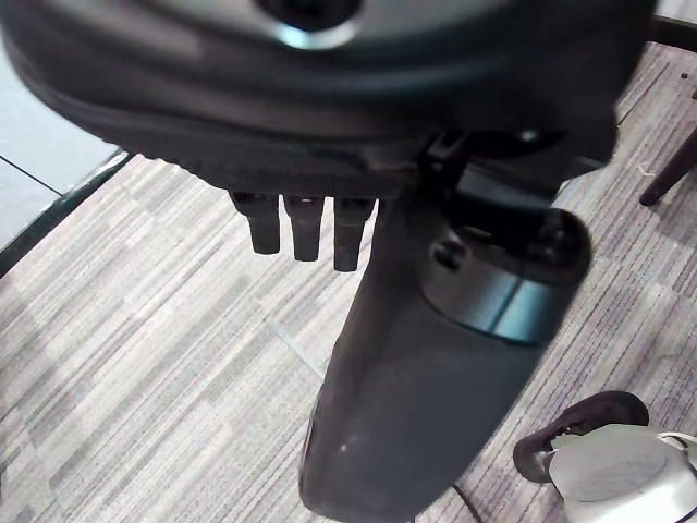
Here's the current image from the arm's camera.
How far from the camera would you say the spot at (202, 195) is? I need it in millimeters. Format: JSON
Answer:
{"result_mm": 879}
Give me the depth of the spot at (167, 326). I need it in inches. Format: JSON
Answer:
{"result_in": 29.0}
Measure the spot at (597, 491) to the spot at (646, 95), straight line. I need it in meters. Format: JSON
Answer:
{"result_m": 0.819}
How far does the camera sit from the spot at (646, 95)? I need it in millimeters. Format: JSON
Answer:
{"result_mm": 665}
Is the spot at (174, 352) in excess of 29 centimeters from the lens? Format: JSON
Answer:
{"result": true}
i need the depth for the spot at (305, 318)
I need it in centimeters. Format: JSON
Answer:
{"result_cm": 66.2}
